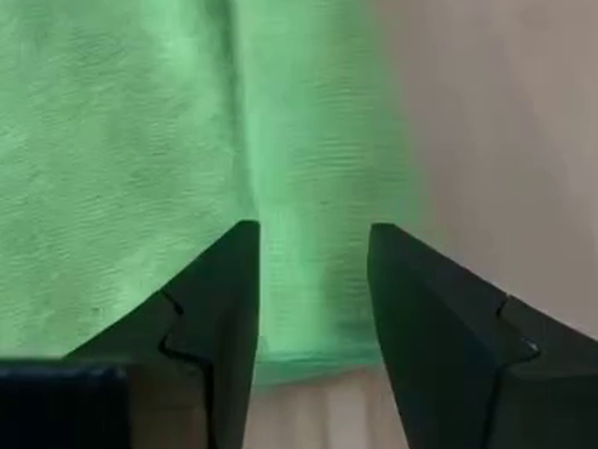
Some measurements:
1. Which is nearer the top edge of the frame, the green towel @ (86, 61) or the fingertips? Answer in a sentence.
The green towel @ (86, 61) is closer to the top edge than the fingertips.
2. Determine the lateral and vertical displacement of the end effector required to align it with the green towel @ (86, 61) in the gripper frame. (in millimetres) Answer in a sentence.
It's 63 millimeters left and 26 millimeters up.
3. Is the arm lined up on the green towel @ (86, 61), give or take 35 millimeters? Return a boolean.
False
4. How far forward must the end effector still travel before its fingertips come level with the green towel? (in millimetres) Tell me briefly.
Around 60 millimeters forward.
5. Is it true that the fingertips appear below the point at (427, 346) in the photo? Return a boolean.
False.
